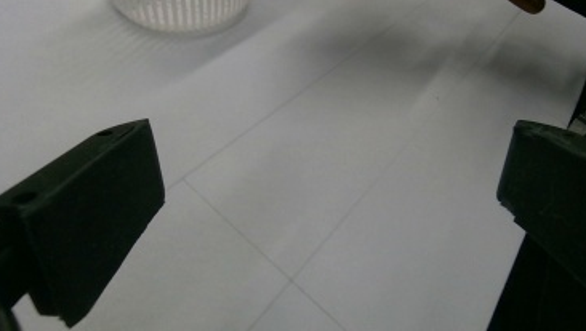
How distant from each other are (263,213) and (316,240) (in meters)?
0.037

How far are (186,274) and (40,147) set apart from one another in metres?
0.121

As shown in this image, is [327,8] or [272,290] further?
[327,8]

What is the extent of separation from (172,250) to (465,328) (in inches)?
7.06

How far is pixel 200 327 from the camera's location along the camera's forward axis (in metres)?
0.179

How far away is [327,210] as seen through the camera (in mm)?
230

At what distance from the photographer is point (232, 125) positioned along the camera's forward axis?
253 millimetres

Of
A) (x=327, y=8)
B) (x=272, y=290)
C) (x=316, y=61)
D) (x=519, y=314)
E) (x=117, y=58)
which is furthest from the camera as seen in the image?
(x=327, y=8)

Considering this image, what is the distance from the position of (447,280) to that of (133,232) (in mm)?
204

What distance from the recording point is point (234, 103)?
0.869ft

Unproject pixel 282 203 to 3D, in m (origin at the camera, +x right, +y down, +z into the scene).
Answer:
(-0.006, 0.025, 0.227)

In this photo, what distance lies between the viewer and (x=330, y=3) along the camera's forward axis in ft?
1.189

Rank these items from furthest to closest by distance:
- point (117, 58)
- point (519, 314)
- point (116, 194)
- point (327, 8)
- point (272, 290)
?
point (327, 8)
point (117, 58)
point (519, 314)
point (272, 290)
point (116, 194)

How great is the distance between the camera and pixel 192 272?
193mm

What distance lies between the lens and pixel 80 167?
2.60 inches

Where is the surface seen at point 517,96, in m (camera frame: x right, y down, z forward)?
(0.230, -0.070, 0.344)

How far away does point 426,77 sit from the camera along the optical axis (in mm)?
329

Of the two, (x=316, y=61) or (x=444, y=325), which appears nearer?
(x=444, y=325)

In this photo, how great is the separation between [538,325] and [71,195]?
269 millimetres

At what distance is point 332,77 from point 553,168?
243 millimetres

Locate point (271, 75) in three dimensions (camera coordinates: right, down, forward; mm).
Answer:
(-18, -74, 289)

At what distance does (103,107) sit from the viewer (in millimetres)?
240

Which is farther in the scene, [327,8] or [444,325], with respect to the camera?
[327,8]
